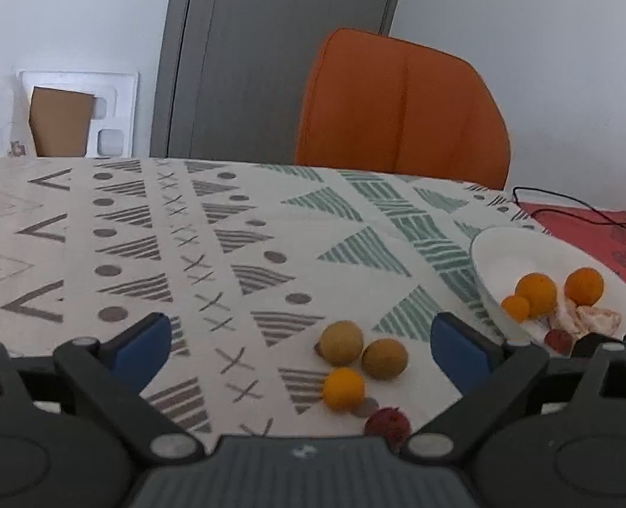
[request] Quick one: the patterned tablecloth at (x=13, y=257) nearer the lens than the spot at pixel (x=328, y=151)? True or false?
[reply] true
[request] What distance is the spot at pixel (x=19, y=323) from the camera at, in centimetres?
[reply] 21.2 cm
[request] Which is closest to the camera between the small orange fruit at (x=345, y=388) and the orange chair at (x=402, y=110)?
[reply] the small orange fruit
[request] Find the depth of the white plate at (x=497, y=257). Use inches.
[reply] 14.7 in
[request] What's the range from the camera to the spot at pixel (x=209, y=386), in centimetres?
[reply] 22.0 cm
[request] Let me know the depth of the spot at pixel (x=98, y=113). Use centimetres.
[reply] 139.3 cm
